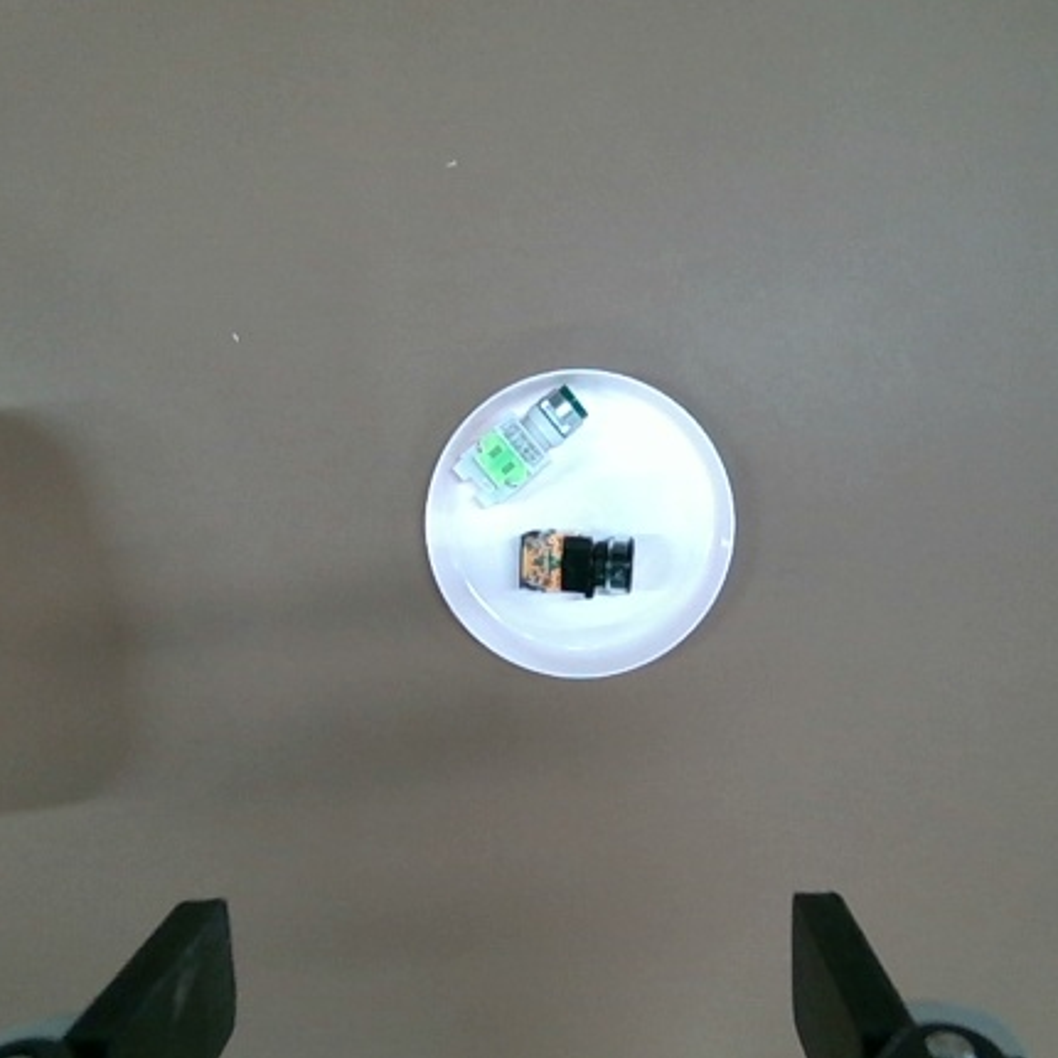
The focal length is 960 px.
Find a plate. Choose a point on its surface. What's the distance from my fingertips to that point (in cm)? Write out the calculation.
Where the fingertips would meet: at (511, 914), depth ≈ 16.4 cm
Plate: at (643, 476), depth ≈ 57.5 cm
Forward = object depth − fingertip depth = 57.5 − 16.4 = 41.1 cm
Right of the fingertips ≈ 5.2 cm
Down from the fingertips ≈ -11.5 cm
Straight-line distance = √(forward² + right² + down²) = √(41.1² + 5.2² + (-11.5)²) = 43.0 cm
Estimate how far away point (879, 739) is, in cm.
59.2
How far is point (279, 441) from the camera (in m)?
0.586
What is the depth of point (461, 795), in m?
0.609
